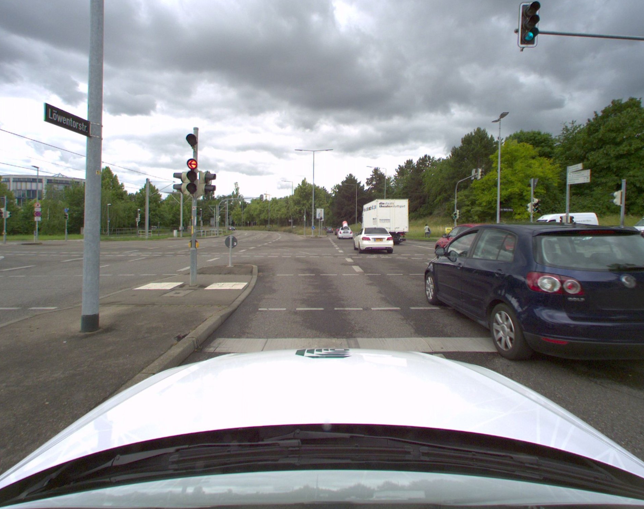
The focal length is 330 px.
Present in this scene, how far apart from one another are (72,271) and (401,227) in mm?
20924

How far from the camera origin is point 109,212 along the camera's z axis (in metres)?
51.0

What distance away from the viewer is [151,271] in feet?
37.4

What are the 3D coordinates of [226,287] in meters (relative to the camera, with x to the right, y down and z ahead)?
(-2.31, 0.76, 8.04)

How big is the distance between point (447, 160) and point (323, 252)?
182ft

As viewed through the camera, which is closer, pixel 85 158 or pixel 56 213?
pixel 85 158

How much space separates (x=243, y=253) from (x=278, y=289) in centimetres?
1105

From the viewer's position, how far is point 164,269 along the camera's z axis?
1166cm

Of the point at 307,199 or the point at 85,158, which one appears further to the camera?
the point at 307,199

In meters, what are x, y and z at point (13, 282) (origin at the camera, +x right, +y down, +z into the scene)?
(-8.67, 0.77, 9.26)

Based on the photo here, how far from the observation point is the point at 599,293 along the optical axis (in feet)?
9.88

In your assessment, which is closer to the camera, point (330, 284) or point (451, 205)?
point (330, 284)

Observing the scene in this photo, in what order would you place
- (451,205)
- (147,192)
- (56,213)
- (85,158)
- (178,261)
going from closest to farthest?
(85,158), (178,261), (56,213), (451,205), (147,192)

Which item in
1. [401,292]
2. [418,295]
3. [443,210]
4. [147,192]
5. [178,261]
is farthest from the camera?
[147,192]

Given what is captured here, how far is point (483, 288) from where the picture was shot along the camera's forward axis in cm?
428

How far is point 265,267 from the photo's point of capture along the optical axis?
38.7ft

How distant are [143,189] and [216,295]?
7241 centimetres

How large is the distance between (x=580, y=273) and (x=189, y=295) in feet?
21.8

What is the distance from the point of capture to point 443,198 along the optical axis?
6614 cm

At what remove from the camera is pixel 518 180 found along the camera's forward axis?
44612 millimetres

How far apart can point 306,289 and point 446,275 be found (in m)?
3.44

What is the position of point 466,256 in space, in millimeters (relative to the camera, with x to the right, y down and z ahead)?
(2281, 28, 5250)

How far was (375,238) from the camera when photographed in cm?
1724
